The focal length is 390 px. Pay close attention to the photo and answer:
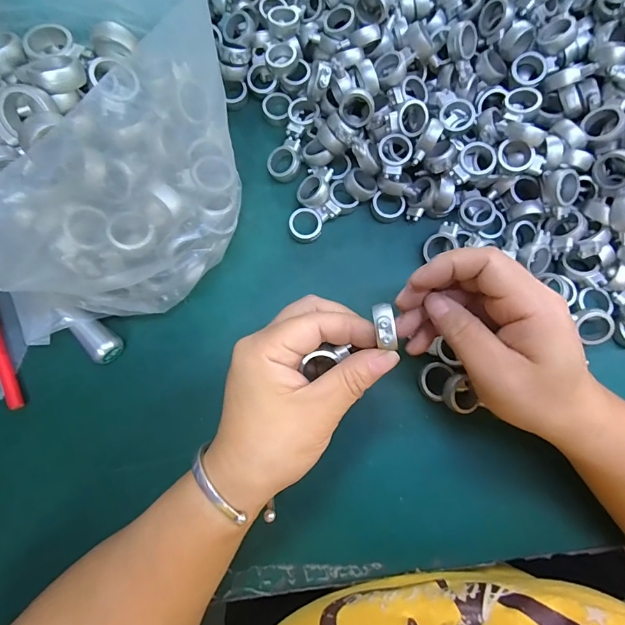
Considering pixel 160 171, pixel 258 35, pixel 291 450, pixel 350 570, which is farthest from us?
pixel 258 35

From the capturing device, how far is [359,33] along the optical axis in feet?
0.928

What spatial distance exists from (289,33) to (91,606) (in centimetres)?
39.4

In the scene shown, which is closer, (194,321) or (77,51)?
(77,51)

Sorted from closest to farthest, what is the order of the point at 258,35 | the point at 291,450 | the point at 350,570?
1. the point at 291,450
2. the point at 350,570
3. the point at 258,35

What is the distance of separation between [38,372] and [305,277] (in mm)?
204

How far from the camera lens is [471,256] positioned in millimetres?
199

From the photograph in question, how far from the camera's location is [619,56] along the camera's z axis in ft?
0.870

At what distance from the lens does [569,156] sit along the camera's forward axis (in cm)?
27.5

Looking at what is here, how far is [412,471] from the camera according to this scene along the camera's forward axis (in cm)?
27.6

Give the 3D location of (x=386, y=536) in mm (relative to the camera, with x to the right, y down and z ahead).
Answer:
(49, 149, 266)

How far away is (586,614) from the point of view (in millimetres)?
201

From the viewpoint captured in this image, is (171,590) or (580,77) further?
(580,77)

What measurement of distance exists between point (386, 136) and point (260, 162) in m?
0.102

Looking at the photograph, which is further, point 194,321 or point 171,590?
point 194,321

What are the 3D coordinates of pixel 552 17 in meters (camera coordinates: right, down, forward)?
(0.187, -0.232, 0.296)

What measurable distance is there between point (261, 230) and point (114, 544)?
22.1cm

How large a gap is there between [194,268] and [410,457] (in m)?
0.199

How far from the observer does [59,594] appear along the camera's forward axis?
20.7cm

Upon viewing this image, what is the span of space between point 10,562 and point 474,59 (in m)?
0.489

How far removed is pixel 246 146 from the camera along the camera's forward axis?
0.315 metres

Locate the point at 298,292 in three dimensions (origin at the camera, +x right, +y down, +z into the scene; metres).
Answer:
(-0.010, -0.016, 0.293)

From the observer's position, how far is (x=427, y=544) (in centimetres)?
26.8
